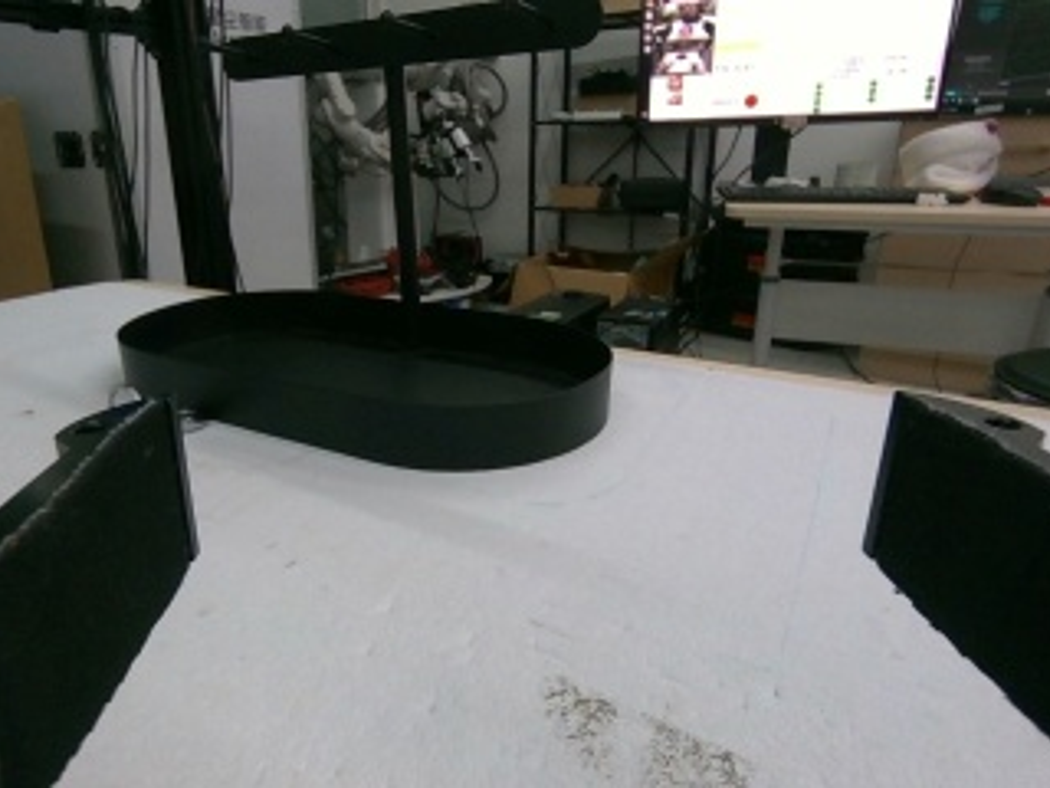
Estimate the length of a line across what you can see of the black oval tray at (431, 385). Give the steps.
Actual size ≈ 25.3 cm
Edges: (124, 351), (606, 408)
Size in pixels = √((606 − 124)² + (408 − 351)²) = 485 px
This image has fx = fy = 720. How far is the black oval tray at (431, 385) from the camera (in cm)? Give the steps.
Depth = focal length × actual size ÷ size in pixels = 720 × 25.3 ÷ 485 = 37.6 cm
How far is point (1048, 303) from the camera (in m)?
1.460
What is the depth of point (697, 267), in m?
2.766
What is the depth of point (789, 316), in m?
1.763
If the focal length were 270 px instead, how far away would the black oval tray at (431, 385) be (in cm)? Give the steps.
Depth = focal length × actual size ÷ size in pixels = 270 × 25.3 ÷ 485 = 14.1 cm
